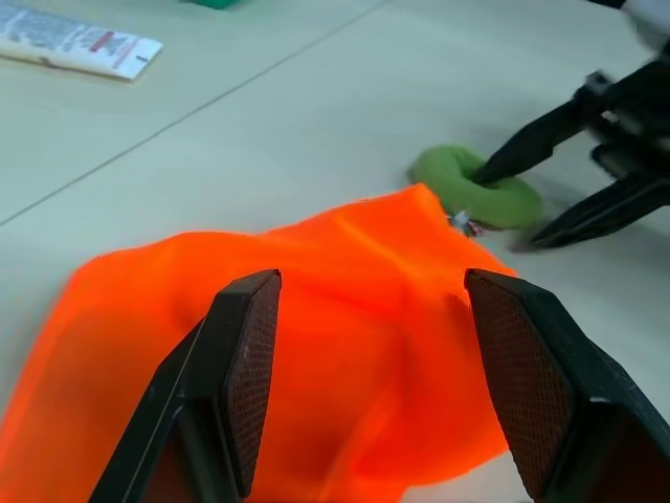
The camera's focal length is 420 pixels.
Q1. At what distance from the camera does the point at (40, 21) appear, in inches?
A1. 12 inches.

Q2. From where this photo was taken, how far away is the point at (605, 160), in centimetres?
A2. 22 centimetres.

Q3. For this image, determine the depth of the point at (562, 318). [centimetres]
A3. 7 centimetres.

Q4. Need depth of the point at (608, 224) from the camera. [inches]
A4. 8 inches.

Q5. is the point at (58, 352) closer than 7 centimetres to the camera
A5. No.

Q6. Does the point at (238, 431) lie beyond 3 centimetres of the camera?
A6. Yes.

